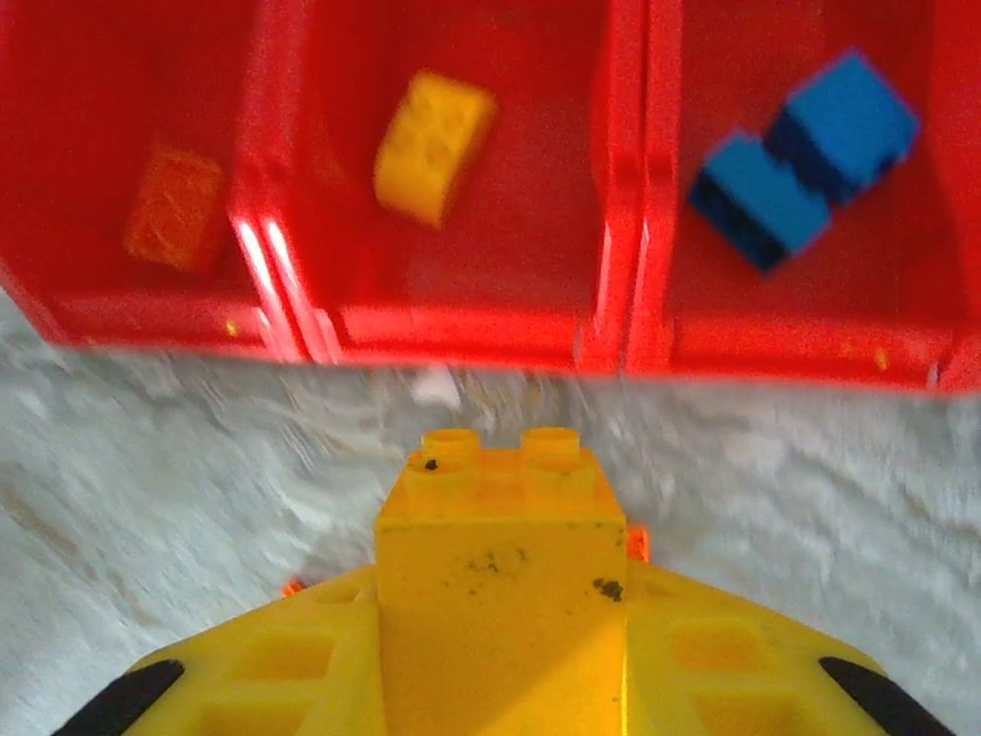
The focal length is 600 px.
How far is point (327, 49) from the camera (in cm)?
21.6
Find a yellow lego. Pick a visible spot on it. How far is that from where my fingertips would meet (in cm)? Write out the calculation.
Where the fingertips would meet: at (499, 595), depth: about 9.3 cm
Yellow lego: at (437, 131), depth: about 25.0 cm
Ahead = object depth - fingertip depth = 25.0 - 9.3 = 15.7 cm
Right of the fingertips: about -2.4 cm
Down from the fingertips: about -13.5 cm
Distance = sqrt(ahead^2 + right^2 + down^2) = sqrt(15.7^2 + (-2.4)^2 + (-13.5)^2) = 20.8 cm
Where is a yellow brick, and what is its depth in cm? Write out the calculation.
Position in the image: (501, 552)
Edges: (379, 582), (623, 582)
Size in pixels = 623 - 379 = 244 px
Real size: about 3.0 cm
Depth = focal length * real size / size in pixels = 600 * 3.0 / 244 = 7.4 cm
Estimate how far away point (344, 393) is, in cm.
26.6
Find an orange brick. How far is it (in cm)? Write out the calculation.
Position in the image: (175, 230)
Edges: (167, 264), (198, 157)
Size in pixels = sqrt((198 - 167)^2 + (264 - 157)^2) = 111 px
Real size: about 5.0 cm
Depth = focal length * real size / size in pixels = 600 * 5.0 / 111 = 27.0 cm
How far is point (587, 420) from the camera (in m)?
0.250
